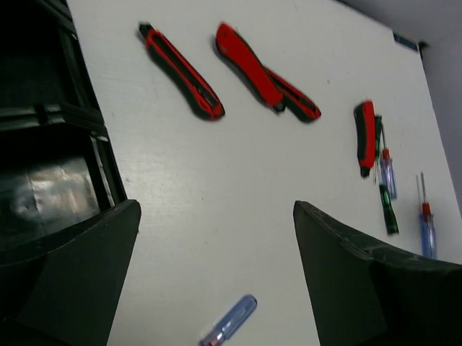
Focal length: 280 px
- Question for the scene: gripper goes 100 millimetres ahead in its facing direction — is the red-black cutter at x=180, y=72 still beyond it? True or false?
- true
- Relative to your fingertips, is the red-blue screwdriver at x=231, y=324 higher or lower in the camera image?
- lower
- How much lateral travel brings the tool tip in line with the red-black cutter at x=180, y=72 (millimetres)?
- 56 millimetres left
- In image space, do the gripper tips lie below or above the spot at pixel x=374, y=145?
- below
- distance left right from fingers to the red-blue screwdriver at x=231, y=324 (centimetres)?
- 1.2 centimetres right
